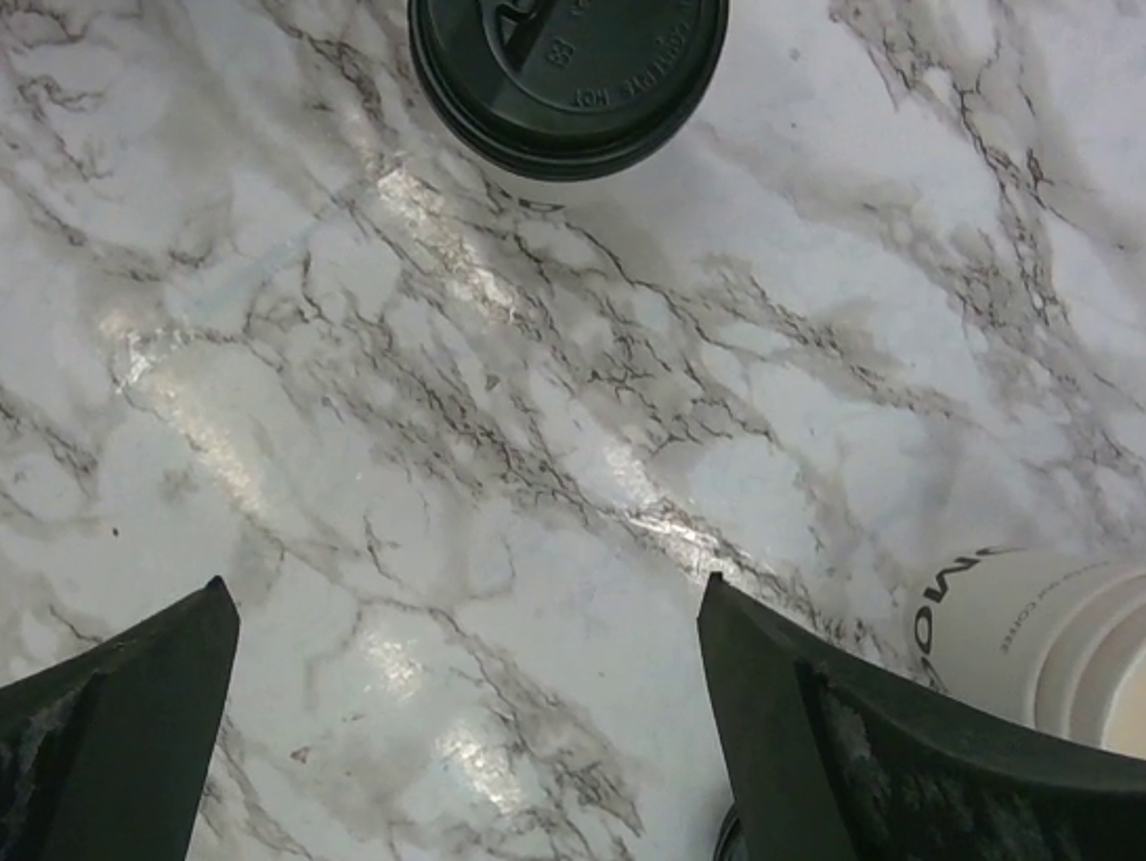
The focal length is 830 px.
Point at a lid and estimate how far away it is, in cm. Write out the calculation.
Location: (565, 82)
Edges: (425, 84), (706, 84)
Apparent size = 706 − 425 = 281 px
Physical size ≈ 7.8 cm
Distance = focal length × physical size ÷ apparent size = 830 × 7.8 ÷ 281 = 23.0 cm
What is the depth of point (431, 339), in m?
0.346
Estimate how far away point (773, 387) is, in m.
0.345
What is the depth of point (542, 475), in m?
0.351
